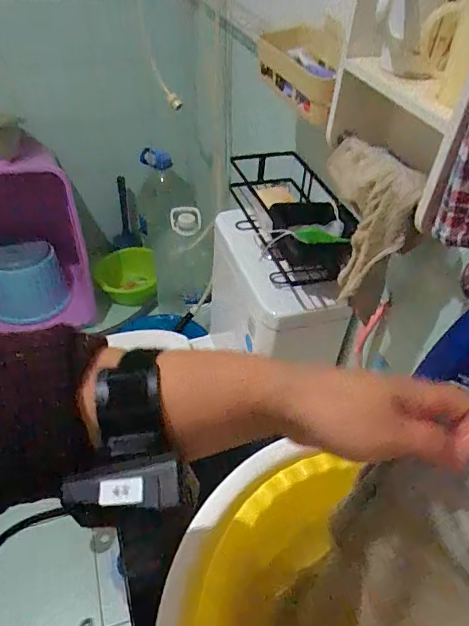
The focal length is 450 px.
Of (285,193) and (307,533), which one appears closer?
(307,533)

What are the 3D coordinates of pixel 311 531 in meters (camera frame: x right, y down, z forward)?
(0.093, 0.262, 0.544)

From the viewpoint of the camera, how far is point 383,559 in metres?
0.322

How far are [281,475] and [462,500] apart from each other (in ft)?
0.769

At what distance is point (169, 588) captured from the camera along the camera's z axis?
41.9cm

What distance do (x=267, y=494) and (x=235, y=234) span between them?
68.2 centimetres

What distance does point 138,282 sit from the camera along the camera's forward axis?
6.106 ft

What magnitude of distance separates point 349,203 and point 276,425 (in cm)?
40.2

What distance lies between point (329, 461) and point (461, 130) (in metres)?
0.351

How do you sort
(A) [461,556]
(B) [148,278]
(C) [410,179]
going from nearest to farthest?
(A) [461,556], (C) [410,179], (B) [148,278]

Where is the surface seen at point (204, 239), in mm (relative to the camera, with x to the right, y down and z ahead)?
(-105, -256, 1574)

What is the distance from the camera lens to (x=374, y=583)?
0.339m

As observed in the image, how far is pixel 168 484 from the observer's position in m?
0.233

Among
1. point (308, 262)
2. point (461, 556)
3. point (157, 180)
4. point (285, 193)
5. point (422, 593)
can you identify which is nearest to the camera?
point (461, 556)

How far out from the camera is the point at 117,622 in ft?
3.471

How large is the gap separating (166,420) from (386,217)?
15.63 inches

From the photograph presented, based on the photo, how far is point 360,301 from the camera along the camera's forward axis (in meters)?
0.618

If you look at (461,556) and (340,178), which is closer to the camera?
(461,556)

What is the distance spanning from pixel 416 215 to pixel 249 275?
70.0 centimetres

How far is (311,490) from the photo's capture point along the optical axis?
506 millimetres

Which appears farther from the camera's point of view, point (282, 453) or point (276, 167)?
point (276, 167)

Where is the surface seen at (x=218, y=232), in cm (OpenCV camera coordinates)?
(-3.7, -18.6, 104.5)

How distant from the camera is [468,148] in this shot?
38.6cm
